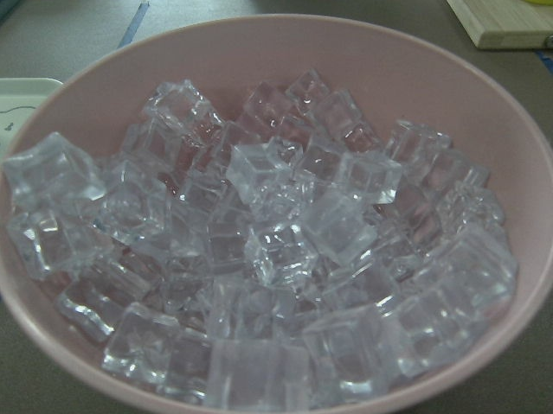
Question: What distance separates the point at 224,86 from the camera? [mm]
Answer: 227 mm

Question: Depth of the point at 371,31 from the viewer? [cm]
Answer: 20.0 cm

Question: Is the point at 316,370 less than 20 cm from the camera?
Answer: Yes

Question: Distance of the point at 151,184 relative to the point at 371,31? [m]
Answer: 0.130 m

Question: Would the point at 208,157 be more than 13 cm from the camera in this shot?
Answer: Yes

